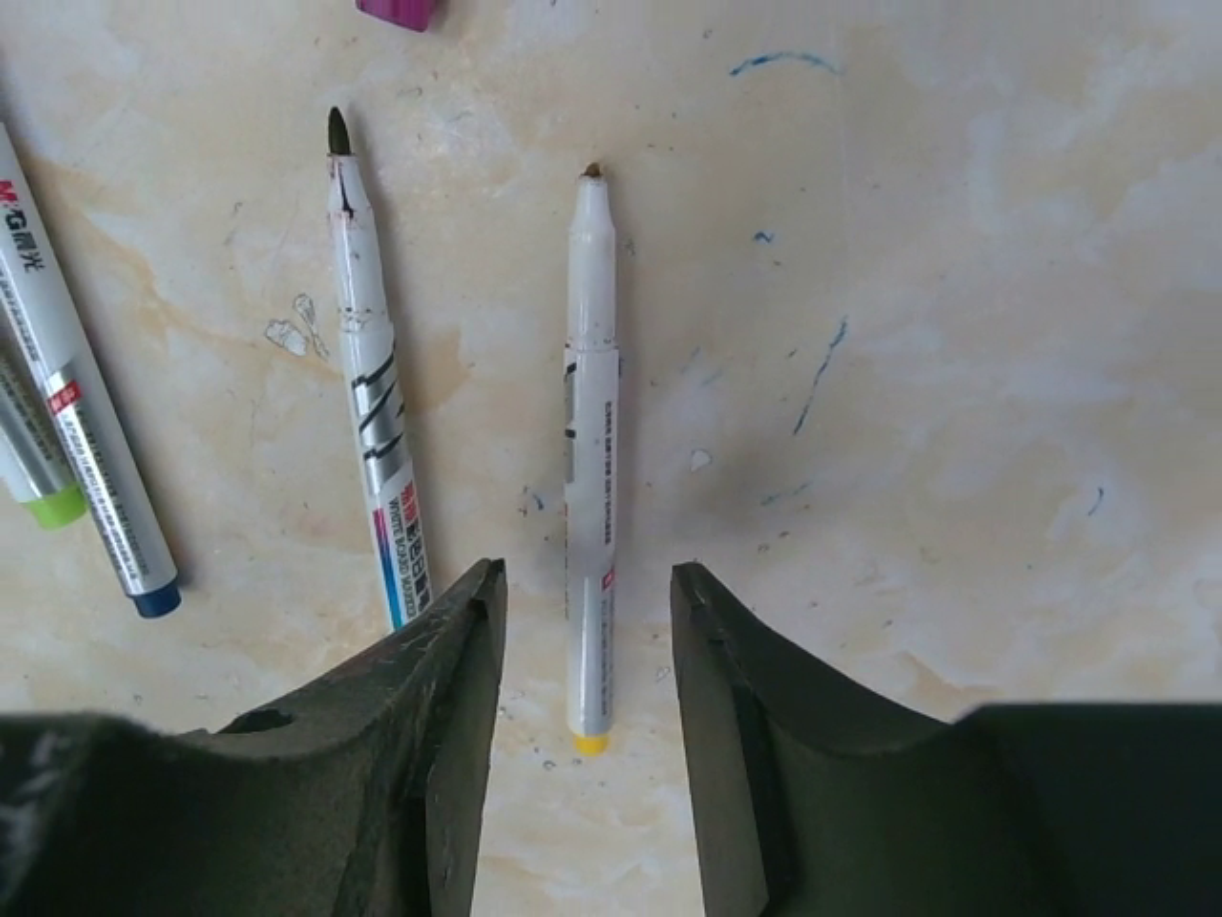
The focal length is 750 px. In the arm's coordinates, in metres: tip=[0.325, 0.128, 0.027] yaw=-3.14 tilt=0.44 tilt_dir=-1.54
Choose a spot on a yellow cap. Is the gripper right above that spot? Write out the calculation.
Yellow cap: at (587, 744)
Going straight down, the gripper lands at: (592, 549)
Offset right in the picture ≈ -0.001 m
Offset up in the picture ≈ -0.054 m
Picture right, in the arm's axes = (cos(yaw), sin(yaw)) = (cos(-3.14), sin(-3.14)) = (-1.000, -0.002)
Picture up, in the arm's axes = (-sin(yaw), cos(yaw)) = (0.002, -1.000)
Move = offset right × picture right + offset up × picture up = -0.001 × (-1.000, -0.002) + (-0.054) × (0.002, -1.000) = (0.001, 0.054) m
Target = tip + move = (0.325, 0.128) + (0.001, 0.054) = (0.326, 0.182) m
Length of the move = √(0.001² + 0.054²) = 0.054 m
Lined up (within 0.02 m)? 0.054 ≥ 0.02, so no
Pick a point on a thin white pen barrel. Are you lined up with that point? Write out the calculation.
Thin white pen barrel: at (592, 354)
Going straight down, the gripper lands at: (592, 549)
Offset right in the picture ≈ 0.000 m
Offset up in the picture ≈ 0.042 m
Picture right, in the arm's axes = (cos(yaw), sin(yaw)) = (cos(-3.14), sin(-3.14)) = (-1.000, -0.002)
Picture up, in the arm's axes = (-sin(yaw), cos(yaw)) = (0.002, -1.000)
Move = offset right × picture right + offset up × picture up = 0.000 × (-1.000, -0.002) + 0.042 × (0.002, -1.000) = (0.000, -0.042) m
Target = tip + move = (0.325, 0.128) + (0.000, -0.042) = (0.325, 0.086) m
Length of the move = √(0.000² + (-0.042)²) = 0.042 m
Lined up (within 0.02 m)? 0.042 ≥ 0.02, so no
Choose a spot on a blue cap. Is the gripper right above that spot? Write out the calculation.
Blue cap: at (163, 600)
Going straight down, the gripper lands at: (592, 549)
Offset right in the picture ≈ -0.094 m
Offset up in the picture ≈ -0.016 m
Picture right, in the arm's axes = (cos(yaw), sin(yaw)) = (cos(-3.14), sin(-3.14)) = (-1.000, -0.002)
Picture up, in the arm's axes = (-sin(yaw), cos(yaw)) = (0.002, -1.000)
Move = offset right × picture right + offset up × picture up = -0.094 × (-1.000, -0.002) + (-0.016) × (0.002, -1.000) = (0.094, 0.016) m
Target = tip + move = (0.325, 0.128) + (0.094, 0.016) = (0.419, 0.144) m
Length of the move = √(0.094² + 0.016²) = 0.095 m
Lined up (within 0.02 m)? 0.095 ≥ 0.02, so no
